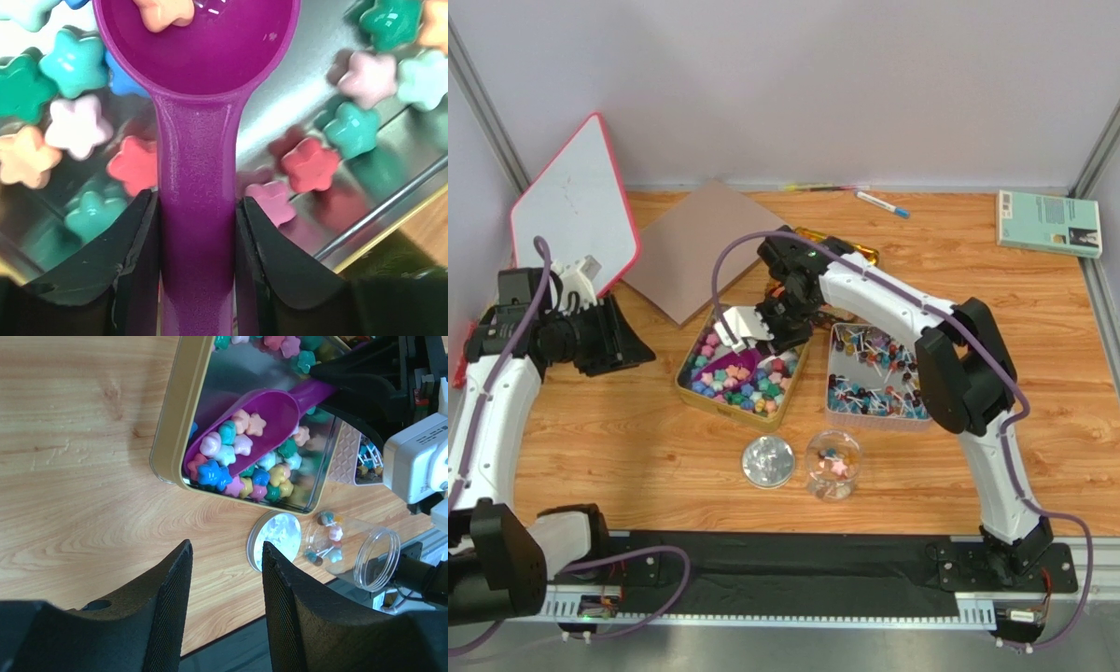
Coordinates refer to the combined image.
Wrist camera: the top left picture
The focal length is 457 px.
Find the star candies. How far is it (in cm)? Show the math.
Pixel: (14, 85)
Edges: (8, 63), (32, 123)
Span in pixels = √((32 − 8)² + (123 − 63)²) = 65 px
Physical span ≈ 2.2 cm
Distance = focal length × physical span / span in pixels = 457 × 2.2 / 65 = 15.5 cm
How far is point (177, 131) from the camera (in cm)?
12.1
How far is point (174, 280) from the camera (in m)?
0.117
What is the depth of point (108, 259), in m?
0.088
